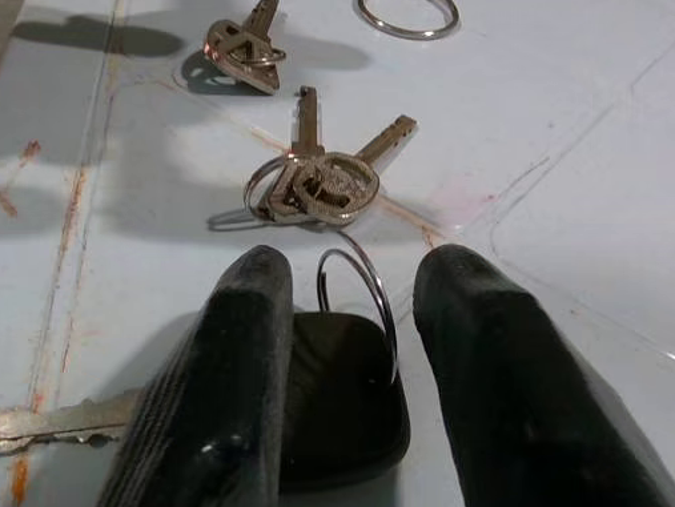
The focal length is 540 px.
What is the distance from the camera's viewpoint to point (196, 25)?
0.625 feet

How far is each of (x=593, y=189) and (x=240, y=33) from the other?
0.12 meters

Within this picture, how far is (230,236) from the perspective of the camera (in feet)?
0.45

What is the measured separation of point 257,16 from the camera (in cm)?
18.6

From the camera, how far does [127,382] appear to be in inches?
4.32

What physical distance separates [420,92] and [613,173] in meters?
0.07

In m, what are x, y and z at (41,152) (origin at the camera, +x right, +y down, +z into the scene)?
(-0.082, -0.028, 0.145)

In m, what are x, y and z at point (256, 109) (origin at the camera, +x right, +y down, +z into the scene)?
(-0.026, -0.045, 0.169)

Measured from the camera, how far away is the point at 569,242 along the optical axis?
0.499ft

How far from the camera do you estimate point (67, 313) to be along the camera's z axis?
11.8 cm

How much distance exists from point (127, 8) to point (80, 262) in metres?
0.11

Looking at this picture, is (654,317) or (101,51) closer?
(654,317)

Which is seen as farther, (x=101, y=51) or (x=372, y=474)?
(x=101, y=51)

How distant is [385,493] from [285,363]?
34mm

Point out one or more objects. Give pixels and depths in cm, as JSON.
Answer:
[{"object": "silver blade", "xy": [48, 425], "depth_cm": 10.1}, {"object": "black-fobbed key", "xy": [336, 399], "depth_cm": 10.2}]

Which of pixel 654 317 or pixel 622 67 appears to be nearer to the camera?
pixel 654 317

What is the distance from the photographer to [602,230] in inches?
6.15

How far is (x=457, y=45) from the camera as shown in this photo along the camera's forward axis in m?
0.21
